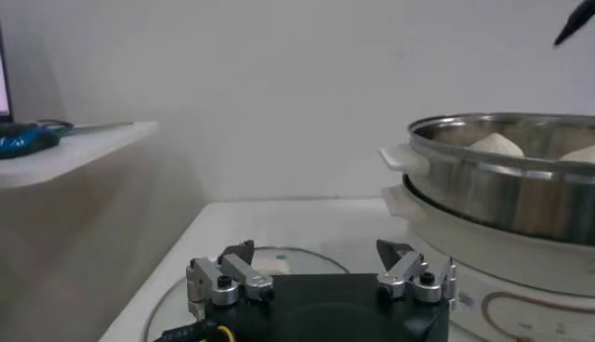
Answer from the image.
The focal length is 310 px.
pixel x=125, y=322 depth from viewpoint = 39.5 cm
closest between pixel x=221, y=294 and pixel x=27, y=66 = pixel x=221, y=294
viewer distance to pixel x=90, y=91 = 67.3 cm
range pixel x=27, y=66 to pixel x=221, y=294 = 80.6 cm
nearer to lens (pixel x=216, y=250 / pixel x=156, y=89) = pixel x=216, y=250
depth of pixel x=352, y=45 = 63.1 cm
